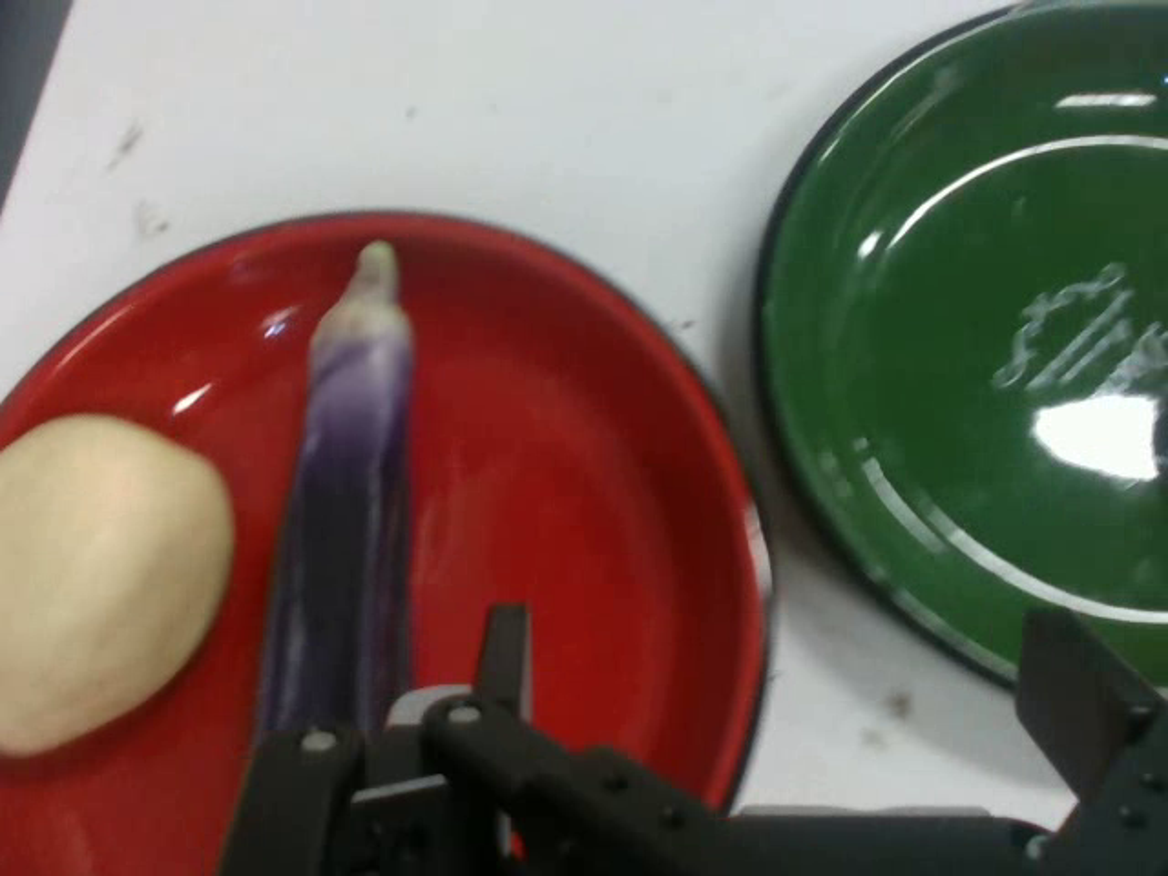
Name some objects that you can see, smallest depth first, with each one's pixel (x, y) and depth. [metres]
- beige potato: [117, 535]; 0.283 m
- purple eggplant: [338, 641]; 0.291 m
- red plate: [568, 460]; 0.332 m
- green plate: [962, 342]; 0.332 m

